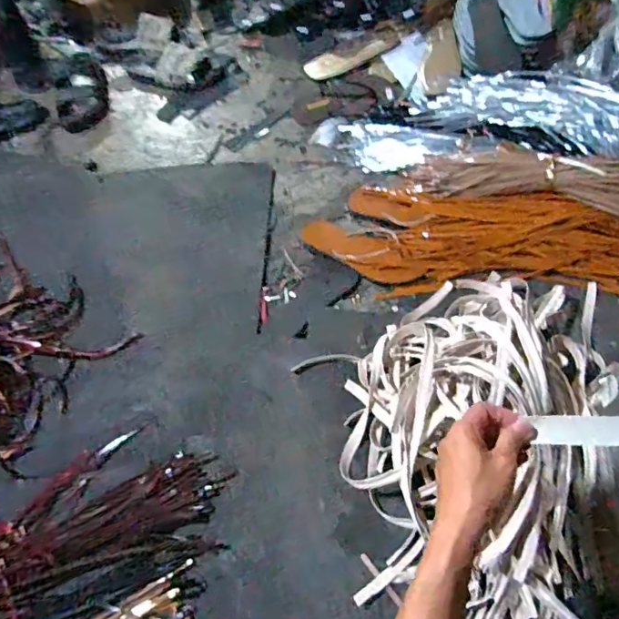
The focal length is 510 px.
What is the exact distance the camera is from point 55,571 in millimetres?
787

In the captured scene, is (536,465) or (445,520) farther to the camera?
(536,465)

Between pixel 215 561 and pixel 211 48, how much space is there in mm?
1210

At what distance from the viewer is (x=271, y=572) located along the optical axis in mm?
735

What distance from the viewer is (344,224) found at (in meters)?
1.011

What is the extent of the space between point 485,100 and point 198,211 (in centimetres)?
64.3

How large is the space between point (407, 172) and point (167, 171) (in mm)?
543

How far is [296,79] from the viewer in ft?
4.073

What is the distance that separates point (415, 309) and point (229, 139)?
626 mm

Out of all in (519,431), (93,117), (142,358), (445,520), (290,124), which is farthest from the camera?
(93,117)

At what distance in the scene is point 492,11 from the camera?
1.123 meters

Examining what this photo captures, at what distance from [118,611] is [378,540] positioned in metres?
0.374

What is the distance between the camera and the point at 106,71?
4.539ft

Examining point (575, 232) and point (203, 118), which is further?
point (203, 118)

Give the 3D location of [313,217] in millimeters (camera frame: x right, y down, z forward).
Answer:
(13, -185, 1026)

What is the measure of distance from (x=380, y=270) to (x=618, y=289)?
1.361ft

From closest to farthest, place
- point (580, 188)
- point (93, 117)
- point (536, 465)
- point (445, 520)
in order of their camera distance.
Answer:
point (445, 520) < point (536, 465) < point (580, 188) < point (93, 117)

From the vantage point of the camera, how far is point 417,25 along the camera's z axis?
1257mm

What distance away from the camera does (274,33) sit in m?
1.338

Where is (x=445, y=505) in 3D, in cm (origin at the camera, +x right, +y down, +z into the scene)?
(11.5, 16.4, 41.6)

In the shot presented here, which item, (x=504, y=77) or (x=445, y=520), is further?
(x=504, y=77)

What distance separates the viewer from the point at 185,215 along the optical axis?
1.103 meters

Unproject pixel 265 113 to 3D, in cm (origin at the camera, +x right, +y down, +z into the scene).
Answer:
(-9.7, -46.4, 122.6)
